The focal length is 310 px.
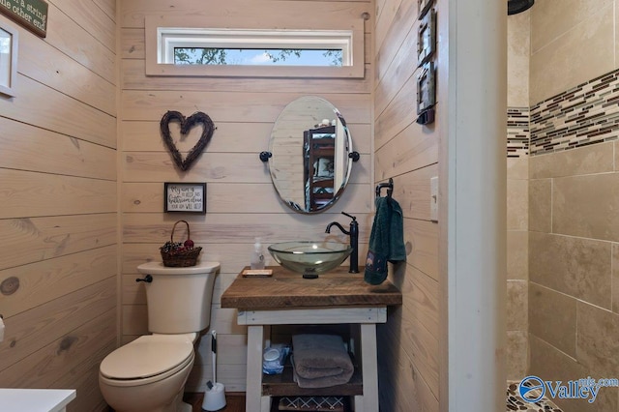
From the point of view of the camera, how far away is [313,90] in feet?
6.25

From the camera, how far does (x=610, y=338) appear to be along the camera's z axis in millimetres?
1190

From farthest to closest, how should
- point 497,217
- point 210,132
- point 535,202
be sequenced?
point 210,132
point 535,202
point 497,217

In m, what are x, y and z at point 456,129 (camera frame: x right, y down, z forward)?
(0.38, -0.20, 0.80)

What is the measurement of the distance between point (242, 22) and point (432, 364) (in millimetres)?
2036

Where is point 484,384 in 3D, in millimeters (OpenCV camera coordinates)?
(450, 460, 791)

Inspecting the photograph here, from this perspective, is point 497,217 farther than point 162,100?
No

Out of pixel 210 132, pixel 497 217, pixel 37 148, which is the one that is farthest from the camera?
pixel 210 132

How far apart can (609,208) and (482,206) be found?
33.1 inches

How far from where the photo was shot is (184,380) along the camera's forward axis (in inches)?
57.2

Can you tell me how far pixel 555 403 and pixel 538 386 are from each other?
9cm

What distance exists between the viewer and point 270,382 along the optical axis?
1.38 metres

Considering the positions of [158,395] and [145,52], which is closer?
[158,395]

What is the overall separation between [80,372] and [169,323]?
45 centimetres

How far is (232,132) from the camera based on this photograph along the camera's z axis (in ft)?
6.25

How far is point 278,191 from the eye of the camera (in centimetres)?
189

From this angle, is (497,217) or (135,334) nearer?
(497,217)

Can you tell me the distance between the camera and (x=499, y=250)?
795 millimetres

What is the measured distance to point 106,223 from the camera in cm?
177

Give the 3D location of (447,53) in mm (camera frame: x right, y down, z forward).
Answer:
(363, -402, 809)

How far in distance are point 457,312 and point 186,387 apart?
178cm

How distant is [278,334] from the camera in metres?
1.89

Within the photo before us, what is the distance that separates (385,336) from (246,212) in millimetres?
1062
